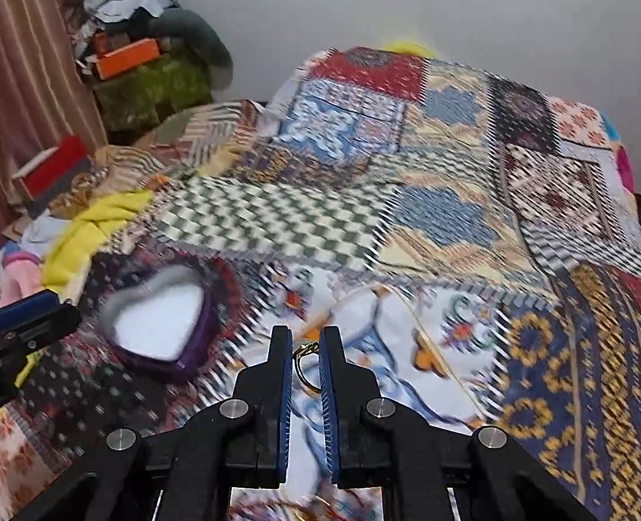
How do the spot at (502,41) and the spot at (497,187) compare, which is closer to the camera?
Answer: spot at (497,187)
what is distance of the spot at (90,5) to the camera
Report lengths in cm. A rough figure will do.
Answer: 114
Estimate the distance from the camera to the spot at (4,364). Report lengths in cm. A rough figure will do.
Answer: 11
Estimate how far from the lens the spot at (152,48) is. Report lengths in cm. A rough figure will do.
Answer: 121
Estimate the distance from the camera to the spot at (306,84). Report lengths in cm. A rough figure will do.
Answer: 66
